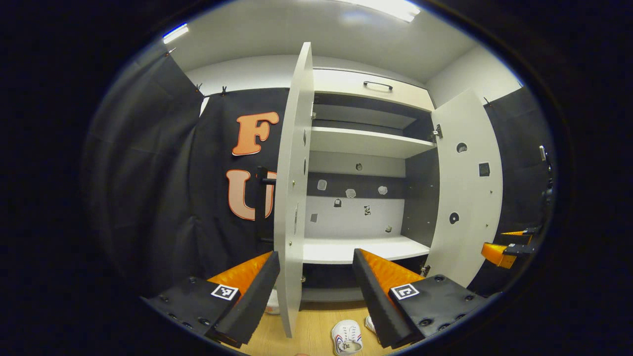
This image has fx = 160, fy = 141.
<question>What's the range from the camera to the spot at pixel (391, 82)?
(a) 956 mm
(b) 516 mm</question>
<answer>(b) 516 mm</answer>
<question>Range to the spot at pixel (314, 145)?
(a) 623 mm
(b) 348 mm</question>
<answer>(a) 623 mm</answer>
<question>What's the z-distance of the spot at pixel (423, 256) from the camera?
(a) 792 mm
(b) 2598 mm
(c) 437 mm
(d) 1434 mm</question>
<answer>(c) 437 mm</answer>
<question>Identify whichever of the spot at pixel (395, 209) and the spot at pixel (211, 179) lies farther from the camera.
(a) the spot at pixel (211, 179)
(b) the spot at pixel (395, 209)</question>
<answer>(a) the spot at pixel (211, 179)</answer>
